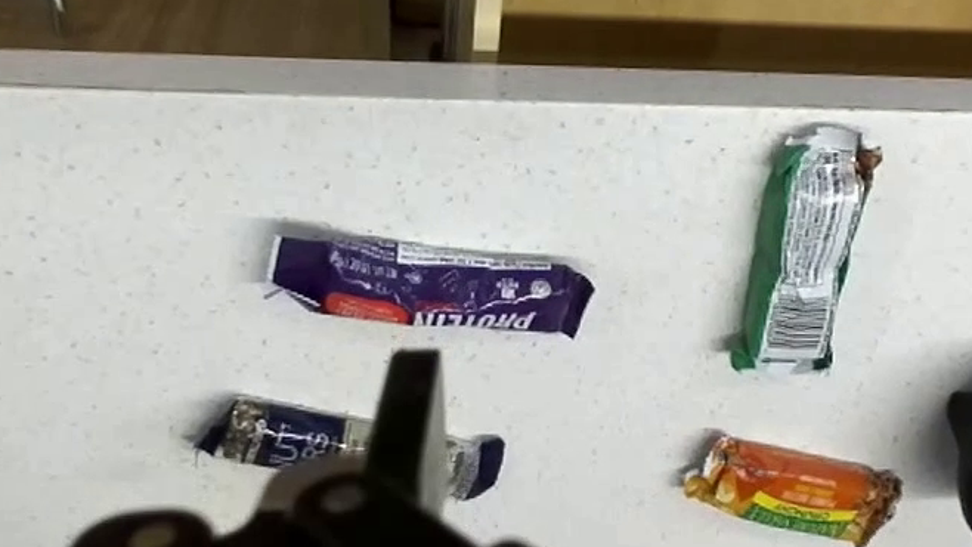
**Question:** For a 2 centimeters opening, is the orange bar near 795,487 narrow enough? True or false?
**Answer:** False.

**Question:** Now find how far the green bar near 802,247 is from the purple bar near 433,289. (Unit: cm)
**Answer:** 16.9

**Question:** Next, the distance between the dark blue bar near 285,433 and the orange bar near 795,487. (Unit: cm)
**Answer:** 27.8

